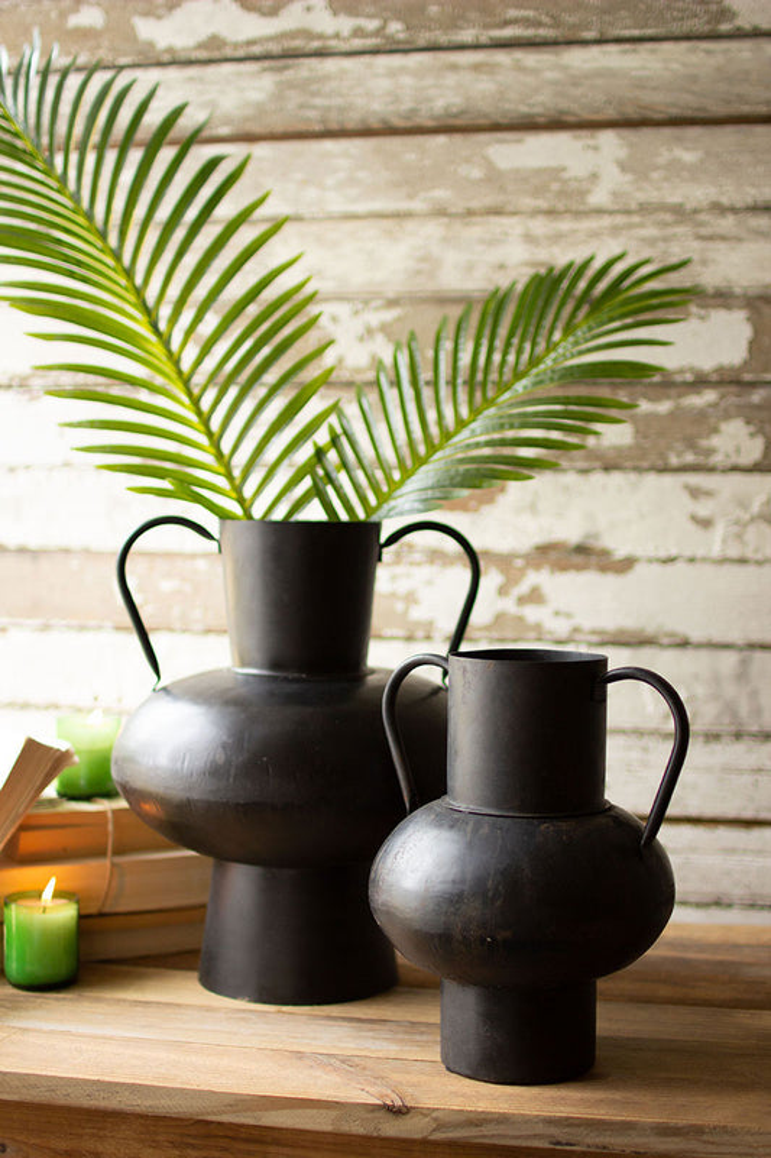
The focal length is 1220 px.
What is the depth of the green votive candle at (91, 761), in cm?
128.9
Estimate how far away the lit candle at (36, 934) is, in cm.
110.2
